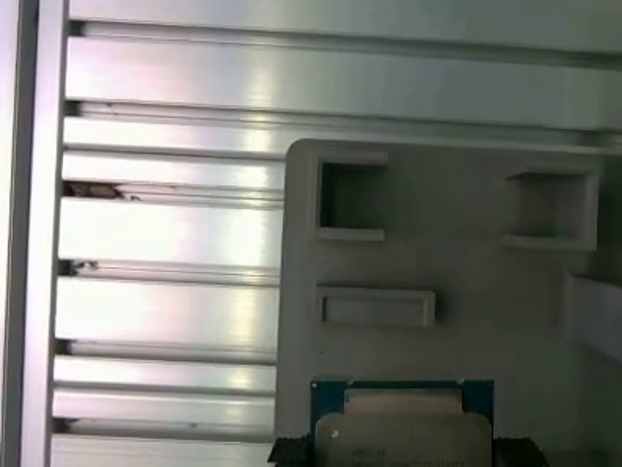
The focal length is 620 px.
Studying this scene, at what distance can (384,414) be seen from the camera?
0.15 metres

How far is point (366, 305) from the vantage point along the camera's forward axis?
29.4cm

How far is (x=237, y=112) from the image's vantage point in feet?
1.03

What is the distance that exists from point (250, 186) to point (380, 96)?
3.10 inches

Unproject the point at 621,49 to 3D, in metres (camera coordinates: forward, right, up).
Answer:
(0.300, 0.157, 0.093)

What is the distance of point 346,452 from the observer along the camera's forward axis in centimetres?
14.5

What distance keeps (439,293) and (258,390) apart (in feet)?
0.34

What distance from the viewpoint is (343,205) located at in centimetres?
30.4

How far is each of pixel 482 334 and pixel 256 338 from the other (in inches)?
4.44

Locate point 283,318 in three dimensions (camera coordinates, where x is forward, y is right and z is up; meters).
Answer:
(0.307, -0.013, -0.041)

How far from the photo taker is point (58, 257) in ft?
1.05

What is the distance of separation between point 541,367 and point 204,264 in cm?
17.5

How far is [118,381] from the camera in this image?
12.65 inches

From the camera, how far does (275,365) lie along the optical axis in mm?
315

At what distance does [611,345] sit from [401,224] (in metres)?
0.11

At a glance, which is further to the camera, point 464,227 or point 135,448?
point 135,448

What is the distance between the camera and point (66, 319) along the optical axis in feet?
1.05

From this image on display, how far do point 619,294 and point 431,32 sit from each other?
155 millimetres

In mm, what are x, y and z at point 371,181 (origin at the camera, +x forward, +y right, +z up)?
(303, 30, 25)

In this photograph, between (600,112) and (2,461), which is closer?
(600,112)
